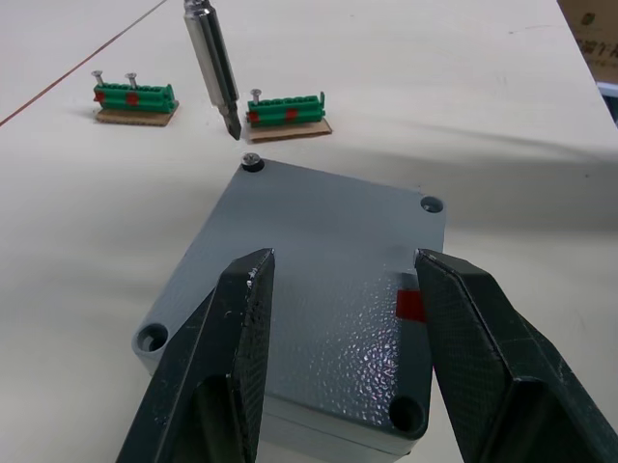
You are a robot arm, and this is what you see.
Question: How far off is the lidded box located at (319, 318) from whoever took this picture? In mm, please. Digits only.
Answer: 95

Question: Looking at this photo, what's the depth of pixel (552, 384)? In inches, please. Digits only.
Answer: 2.2

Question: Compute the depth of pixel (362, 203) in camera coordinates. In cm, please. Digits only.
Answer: 12.3

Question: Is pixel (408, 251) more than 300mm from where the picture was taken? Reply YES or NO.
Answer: NO

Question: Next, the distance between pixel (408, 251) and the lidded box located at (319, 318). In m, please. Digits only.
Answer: 0.035

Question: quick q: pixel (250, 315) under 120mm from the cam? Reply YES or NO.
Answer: YES

